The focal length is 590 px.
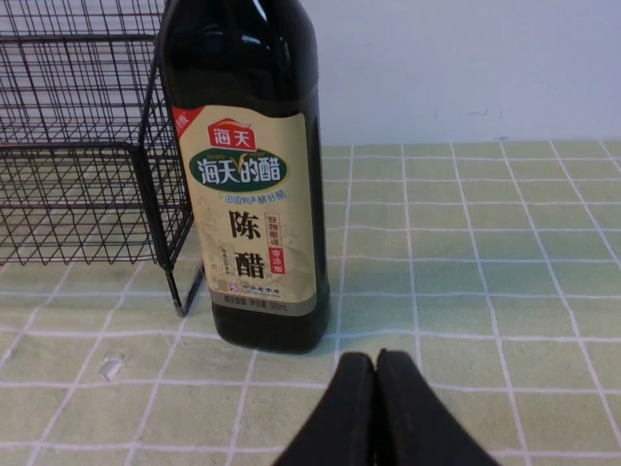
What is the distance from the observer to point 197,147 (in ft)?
0.907

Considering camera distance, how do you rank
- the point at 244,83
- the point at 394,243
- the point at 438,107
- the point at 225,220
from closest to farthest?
the point at 244,83, the point at 225,220, the point at 394,243, the point at 438,107

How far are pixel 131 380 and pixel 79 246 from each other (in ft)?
0.527

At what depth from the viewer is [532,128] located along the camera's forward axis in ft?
1.909

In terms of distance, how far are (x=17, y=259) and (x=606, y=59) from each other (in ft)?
1.744

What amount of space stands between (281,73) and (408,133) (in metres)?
0.362

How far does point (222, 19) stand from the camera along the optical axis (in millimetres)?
243

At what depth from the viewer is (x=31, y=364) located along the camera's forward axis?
0.359 m

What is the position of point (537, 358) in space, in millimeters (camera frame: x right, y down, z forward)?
(134, 75, 338)

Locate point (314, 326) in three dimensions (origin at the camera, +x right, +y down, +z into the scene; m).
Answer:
(0.002, 0.054, 0.341)

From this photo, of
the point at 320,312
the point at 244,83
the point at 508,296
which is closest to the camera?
the point at 244,83

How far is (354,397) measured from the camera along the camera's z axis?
0.093 m

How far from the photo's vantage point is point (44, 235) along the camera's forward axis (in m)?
0.480

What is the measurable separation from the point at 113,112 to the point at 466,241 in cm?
35.2

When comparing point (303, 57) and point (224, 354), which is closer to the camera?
point (303, 57)

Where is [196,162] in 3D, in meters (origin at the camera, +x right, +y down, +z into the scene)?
(-0.053, -0.033, 0.283)

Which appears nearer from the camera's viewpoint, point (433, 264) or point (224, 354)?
point (224, 354)

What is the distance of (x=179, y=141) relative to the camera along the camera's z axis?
0.917 ft

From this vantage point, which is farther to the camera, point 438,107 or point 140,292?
point 438,107

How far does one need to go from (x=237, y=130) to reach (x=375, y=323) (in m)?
0.166

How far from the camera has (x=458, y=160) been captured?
0.565m

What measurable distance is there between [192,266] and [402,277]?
15.2 centimetres

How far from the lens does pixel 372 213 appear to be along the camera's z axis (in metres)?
0.489
